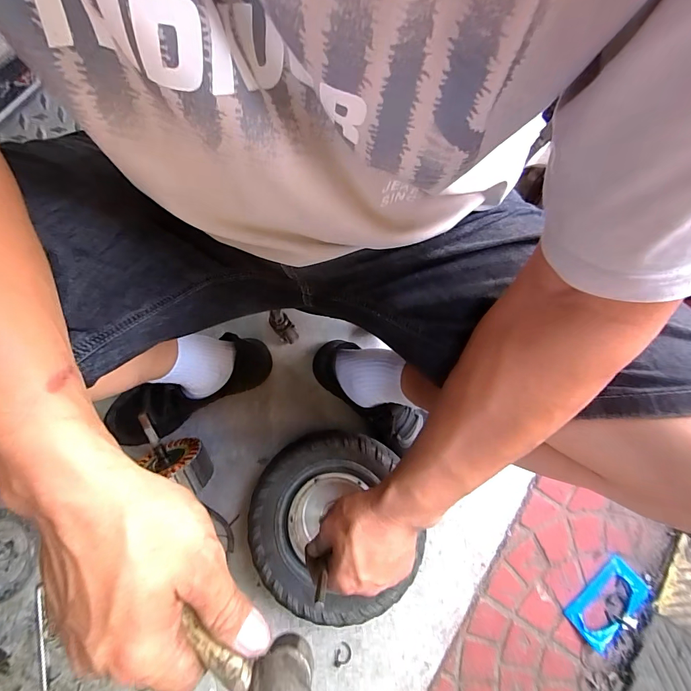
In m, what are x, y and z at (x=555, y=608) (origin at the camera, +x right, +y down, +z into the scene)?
(0.331, 0.414, 0.613)

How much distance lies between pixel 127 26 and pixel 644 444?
37.8cm

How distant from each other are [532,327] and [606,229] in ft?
0.262

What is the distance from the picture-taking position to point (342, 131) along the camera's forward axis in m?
0.208

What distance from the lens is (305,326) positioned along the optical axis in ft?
2.272

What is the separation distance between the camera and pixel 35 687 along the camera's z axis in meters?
0.549

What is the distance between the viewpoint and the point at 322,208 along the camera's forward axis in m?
0.249

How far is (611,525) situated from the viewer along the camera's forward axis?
648mm

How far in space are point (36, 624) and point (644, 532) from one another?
98.4 cm

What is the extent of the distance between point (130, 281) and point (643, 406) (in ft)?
1.317

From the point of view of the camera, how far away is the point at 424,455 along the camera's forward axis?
32.0 centimetres

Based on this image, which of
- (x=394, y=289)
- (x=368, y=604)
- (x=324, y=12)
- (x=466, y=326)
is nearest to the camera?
(x=324, y=12)

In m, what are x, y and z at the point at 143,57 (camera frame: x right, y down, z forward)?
(-0.089, -0.126, 0.163)

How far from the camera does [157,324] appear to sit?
346mm

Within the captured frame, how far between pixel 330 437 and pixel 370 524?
0.772ft

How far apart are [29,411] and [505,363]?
277 mm

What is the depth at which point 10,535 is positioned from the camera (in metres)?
0.593

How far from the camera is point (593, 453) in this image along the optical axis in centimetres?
30.9

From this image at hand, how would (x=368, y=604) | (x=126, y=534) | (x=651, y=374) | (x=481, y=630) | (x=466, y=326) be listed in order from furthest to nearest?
(x=481, y=630) > (x=368, y=604) > (x=466, y=326) > (x=651, y=374) > (x=126, y=534)

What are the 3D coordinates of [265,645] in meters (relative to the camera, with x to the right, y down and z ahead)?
(-0.046, 0.172, 0.217)

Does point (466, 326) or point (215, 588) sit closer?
point (215, 588)

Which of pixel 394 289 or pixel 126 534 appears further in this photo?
pixel 394 289

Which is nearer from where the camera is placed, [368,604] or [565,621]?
[368,604]
